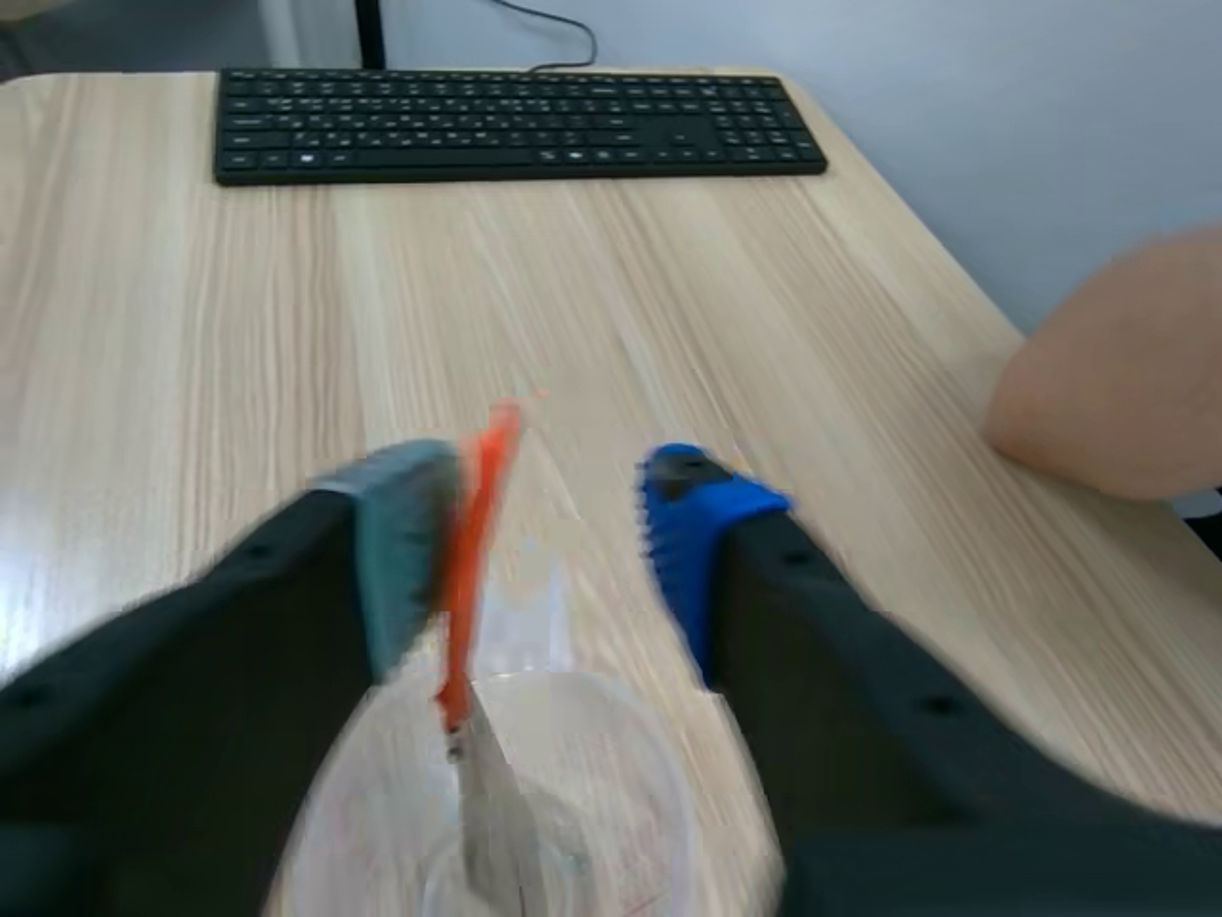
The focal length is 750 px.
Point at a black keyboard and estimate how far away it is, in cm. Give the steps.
Location: (516, 125)
Edges: (216, 127), (806, 127)
Size in the image = 806 − 216 = 590 px
True size ≈ 41.1 cm
Depth = focal length × true size ÷ size in the image = 750 × 41.1 ÷ 590 = 52.2 cm
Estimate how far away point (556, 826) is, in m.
0.26
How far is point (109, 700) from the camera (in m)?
0.06
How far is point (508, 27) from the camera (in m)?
0.72
